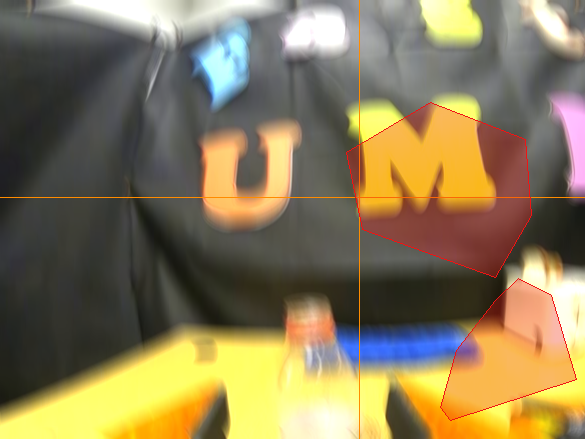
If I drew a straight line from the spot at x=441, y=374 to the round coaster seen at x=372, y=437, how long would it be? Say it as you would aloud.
two hundred eight millimetres

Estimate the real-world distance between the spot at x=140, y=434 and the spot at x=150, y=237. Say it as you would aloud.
eight hundred seventy millimetres

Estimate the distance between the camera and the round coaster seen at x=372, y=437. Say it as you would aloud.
two hundred fifty-six millimetres

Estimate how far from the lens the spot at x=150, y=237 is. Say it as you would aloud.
eight hundred seventy-four millimetres

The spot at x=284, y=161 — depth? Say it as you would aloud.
eight hundred two millimetres

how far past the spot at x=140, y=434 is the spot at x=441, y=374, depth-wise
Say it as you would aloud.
three hundred twenty-one millimetres

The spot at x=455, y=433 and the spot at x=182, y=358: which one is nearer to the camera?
the spot at x=455, y=433

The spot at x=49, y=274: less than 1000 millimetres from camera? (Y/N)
Y

